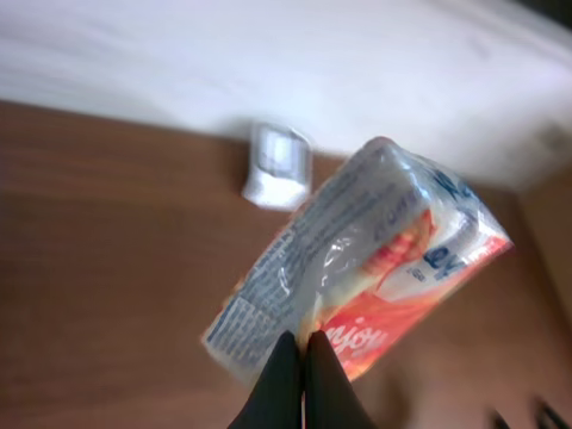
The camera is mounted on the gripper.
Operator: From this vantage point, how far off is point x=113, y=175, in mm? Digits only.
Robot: 602
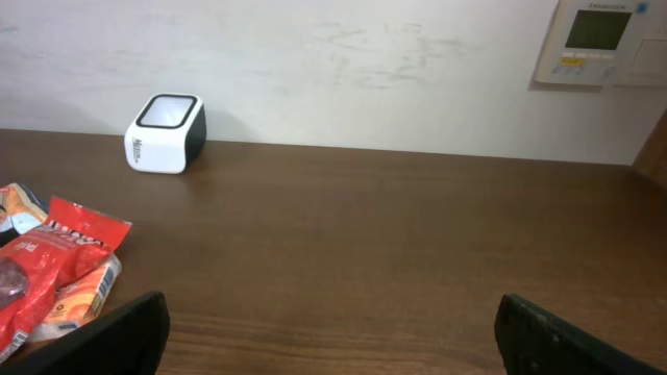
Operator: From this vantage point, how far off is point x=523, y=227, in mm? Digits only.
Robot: 438
